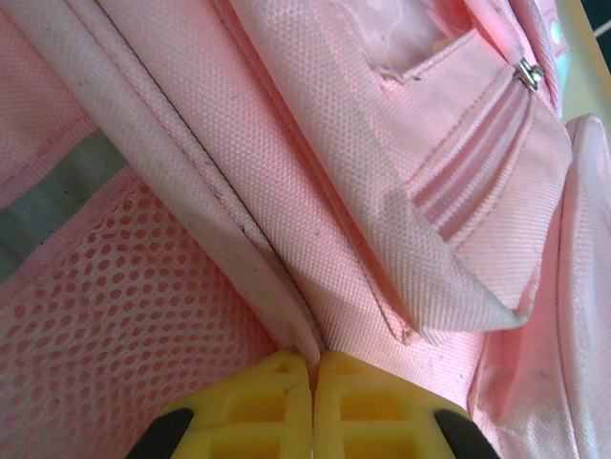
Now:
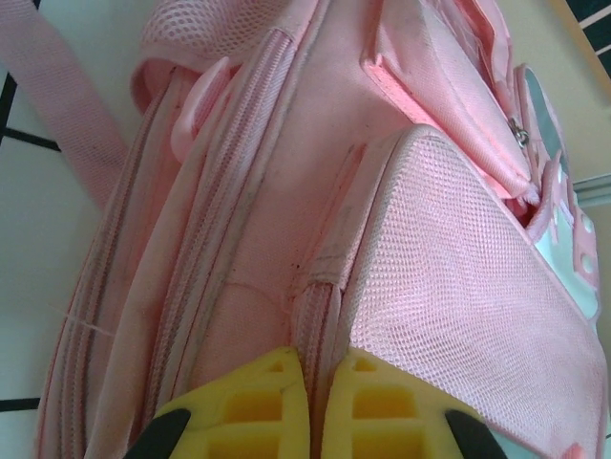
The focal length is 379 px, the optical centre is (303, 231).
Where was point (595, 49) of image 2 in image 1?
out of view
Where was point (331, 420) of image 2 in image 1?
on the gripper
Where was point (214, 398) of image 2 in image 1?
on the gripper
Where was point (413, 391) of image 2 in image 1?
on the gripper
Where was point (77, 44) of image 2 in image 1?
out of view
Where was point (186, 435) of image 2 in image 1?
on the gripper
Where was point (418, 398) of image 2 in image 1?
on the gripper
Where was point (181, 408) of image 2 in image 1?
on the gripper
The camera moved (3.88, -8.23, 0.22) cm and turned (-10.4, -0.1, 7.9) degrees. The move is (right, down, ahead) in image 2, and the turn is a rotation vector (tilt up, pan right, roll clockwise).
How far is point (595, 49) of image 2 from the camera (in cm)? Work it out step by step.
Match in image 1: out of view, so can't triangulate
Depth by eye ≈ 40.2 cm
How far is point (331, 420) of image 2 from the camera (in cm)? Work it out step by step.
Match in image 1: it moves with the camera, so can't triangulate
Depth by eye ≈ 6.1 cm
